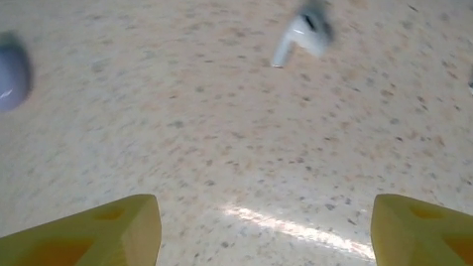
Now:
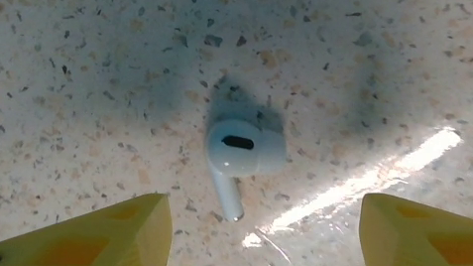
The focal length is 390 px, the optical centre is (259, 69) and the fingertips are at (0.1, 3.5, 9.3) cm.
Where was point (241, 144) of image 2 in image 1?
[311, 25]
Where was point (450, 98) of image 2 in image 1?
[428, 89]
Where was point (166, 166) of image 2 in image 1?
[263, 18]
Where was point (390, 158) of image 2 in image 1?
[373, 98]
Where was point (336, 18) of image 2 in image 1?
[403, 4]
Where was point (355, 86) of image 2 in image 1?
[385, 46]
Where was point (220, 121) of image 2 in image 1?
[308, 11]
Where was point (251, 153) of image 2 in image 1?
[312, 33]
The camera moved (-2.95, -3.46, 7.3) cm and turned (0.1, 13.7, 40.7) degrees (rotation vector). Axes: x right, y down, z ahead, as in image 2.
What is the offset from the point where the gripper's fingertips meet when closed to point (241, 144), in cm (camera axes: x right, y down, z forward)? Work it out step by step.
In image 1: (311, 25)
Lens distortion: small
With the camera's turn undone = (311, 25) rotated by (-0.1, -13.7, -40.7) degrees = (184, 34)
Parallax in y = 34 - 144 = -110 px
Pixels from centre = 34 - 69 = -35 px
Depth = (focal length × move down - pixels from centre × move ahead) / parallax = (390 × (-3.46) - (-35) × 7.3) / (-110) = (-1349.4 - (-255.5)) / (-110) = -1093.9 / (-110) = 9.9 cm
Right of the camera = (x - centre x) × depth / focal length = (241 - 259) × 9.9 / 390 = -0.5 cm
Down from the camera = (y - centre y) × depth / focal length = (144 - 69) × 9.9 / 390 = 1.9 cm
From the fingertips = (right, down, depth) - fingertips = (-0.5, 1.9, 9.9) - (0.1, 3.5, 9.3) = (-0.6, -1.6, 0.6) cm
Would the fingertips close on that exact spot? maybe
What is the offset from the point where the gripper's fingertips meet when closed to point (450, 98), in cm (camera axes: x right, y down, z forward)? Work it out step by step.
In image 1: (428, 89)
Lens distortion: small
With the camera's turn undone = (428, 89) rotated by (-0.1, -13.7, -40.7) degrees = (308, 11)
Parallax in x = 308 - 450 = -142 px
Pixels from centre = 308 - 259 = 49 px
Depth = (focal length × move right - pixels from centre × move ahead) / parallax = (390 × (-2.95) - 49 × 7.3) / (-142) = (-1150.5 - 357.7) / (-142) = -1508.2 / (-142) = 10.6 cm
Right of the camera = (x - centre x) × depth / focal length = (450 - 259) × 10.6 / 390 = 5.2 cm
Down from the camera = (y - centre y) × depth / focal length = (98 - 69) × 10.6 / 390 = 0.8 cm
From the fingertips = (right, down, depth) - fingertips = (5.2, 0.8, 10.6) - (0.1, 3.5, 9.3) = (5.1, -2.7, 1.3) cm
Would the fingertips close on that exact spot? no
